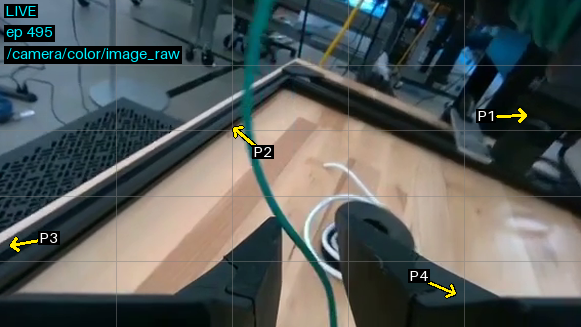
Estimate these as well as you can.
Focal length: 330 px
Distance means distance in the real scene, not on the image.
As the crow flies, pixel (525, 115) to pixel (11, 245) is fifty-seven centimetres.
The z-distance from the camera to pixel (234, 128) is thirty-nine centimetres.
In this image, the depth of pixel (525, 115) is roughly forty-seven centimetres.
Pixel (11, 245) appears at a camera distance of eighteen centimetres.
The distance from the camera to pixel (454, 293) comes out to six centimetres.
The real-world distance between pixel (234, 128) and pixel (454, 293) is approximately thirty-five centimetres.
